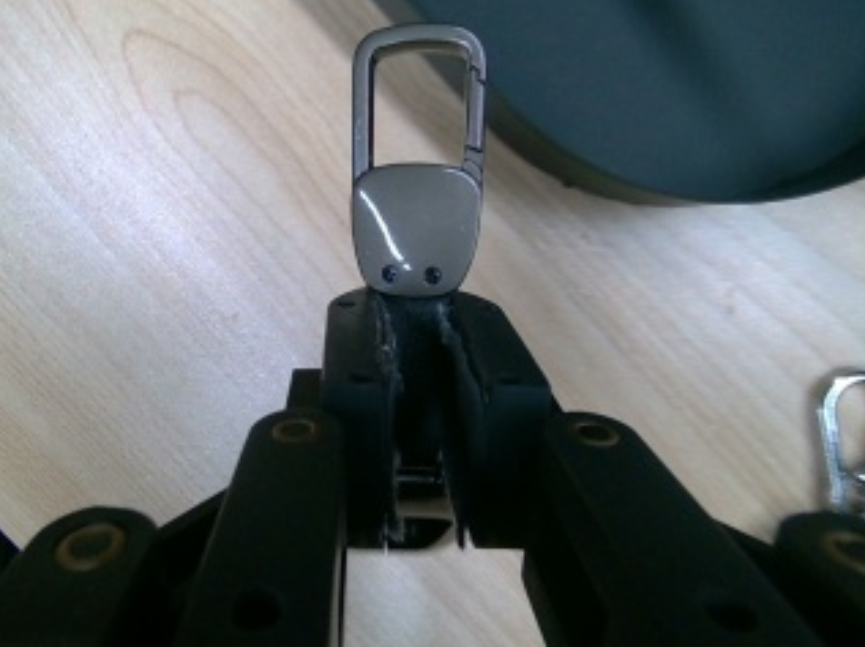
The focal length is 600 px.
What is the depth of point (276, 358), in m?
0.178
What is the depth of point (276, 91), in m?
0.167
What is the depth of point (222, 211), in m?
0.173
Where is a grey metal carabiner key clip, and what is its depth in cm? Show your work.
Location: (416, 200)
Endpoints: (353, 161), (481, 161)
Apparent size = 481 - 353 = 128 px
True size ≈ 1.7 cm
Depth = focal length * true size / apparent size = 600 * 1.7 / 128 = 8.0 cm
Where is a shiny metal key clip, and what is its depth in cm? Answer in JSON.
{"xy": [858, 490], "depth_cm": 17.5}
